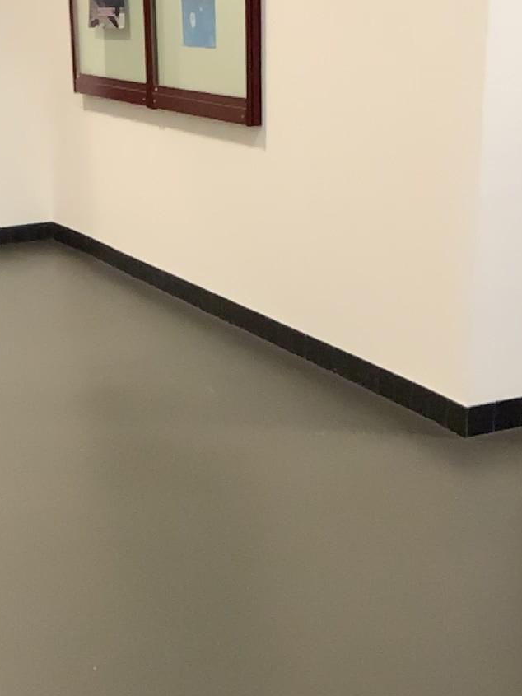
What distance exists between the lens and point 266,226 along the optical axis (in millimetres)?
4958

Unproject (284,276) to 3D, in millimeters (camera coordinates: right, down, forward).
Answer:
(84, -260, 4876)

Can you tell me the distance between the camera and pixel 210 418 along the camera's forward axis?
165 inches

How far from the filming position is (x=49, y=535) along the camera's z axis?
3303mm

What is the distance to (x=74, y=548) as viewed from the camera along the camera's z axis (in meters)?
3.23

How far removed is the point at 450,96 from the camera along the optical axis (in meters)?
3.87

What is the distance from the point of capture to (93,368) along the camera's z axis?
4.69 m

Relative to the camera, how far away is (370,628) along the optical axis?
2.83 metres

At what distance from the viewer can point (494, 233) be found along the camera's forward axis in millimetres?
3836

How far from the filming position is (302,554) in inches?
126
